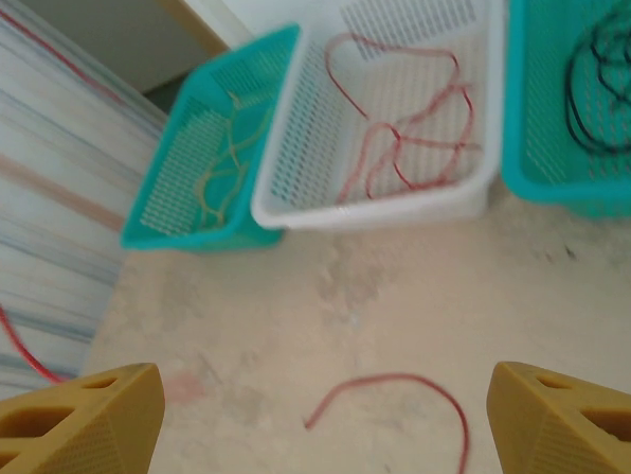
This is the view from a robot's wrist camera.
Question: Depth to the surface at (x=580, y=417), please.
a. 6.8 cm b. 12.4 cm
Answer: a. 6.8 cm

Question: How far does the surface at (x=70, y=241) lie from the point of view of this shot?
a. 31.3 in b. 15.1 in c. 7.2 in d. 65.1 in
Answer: a. 31.3 in

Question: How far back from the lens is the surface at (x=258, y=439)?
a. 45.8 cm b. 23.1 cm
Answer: a. 45.8 cm

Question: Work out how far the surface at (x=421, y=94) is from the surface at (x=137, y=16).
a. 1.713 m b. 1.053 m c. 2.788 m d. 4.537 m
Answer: c. 2.788 m

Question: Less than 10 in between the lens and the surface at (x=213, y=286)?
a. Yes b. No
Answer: b. No

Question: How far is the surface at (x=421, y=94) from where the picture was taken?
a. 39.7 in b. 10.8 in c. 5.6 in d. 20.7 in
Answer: d. 20.7 in

